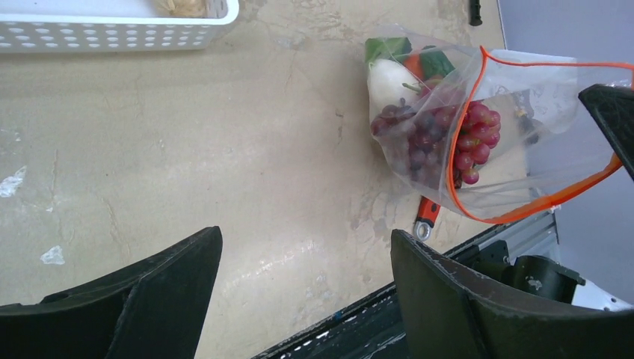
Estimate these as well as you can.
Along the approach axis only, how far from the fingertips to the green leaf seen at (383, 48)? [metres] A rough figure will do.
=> 0.30 metres
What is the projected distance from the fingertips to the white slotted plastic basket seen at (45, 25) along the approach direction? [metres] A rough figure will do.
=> 0.15 metres
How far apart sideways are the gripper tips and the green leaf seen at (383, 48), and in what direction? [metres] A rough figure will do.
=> right by 0.08 metres
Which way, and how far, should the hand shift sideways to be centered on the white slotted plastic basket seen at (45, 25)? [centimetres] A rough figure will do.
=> left by 19 centimetres
